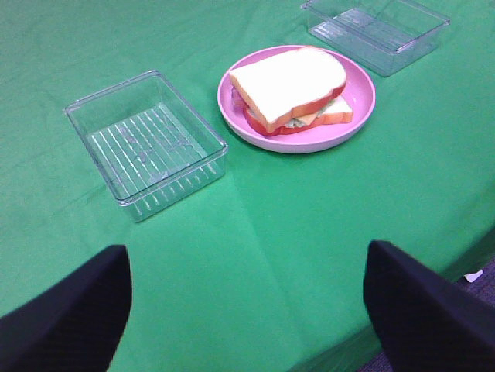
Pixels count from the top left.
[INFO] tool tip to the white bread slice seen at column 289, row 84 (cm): 40
